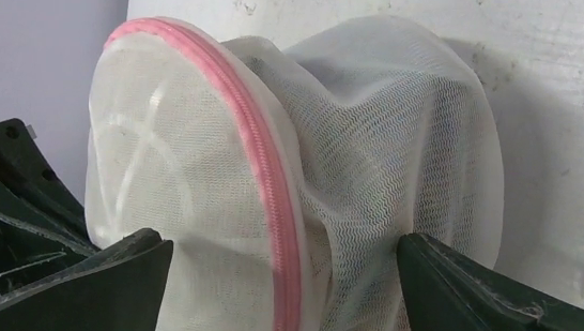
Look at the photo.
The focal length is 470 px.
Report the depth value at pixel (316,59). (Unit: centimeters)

18.1 centimeters

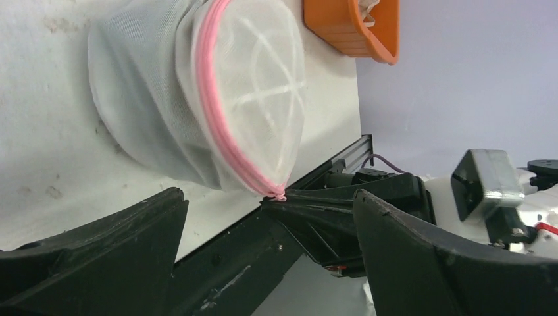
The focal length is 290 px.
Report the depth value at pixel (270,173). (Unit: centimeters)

21.1 centimeters

